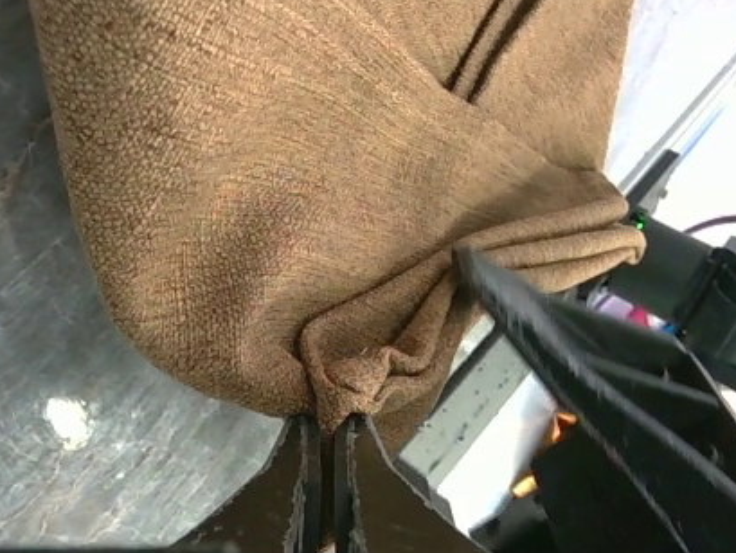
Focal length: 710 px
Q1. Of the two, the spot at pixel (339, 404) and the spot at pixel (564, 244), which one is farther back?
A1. the spot at pixel (564, 244)

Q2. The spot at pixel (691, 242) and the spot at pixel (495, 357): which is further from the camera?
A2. the spot at pixel (691, 242)

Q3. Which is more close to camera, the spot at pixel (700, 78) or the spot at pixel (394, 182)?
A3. the spot at pixel (394, 182)

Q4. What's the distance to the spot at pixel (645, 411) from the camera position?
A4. 7.4 in

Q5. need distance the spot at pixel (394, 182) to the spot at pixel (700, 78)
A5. 17.4 in

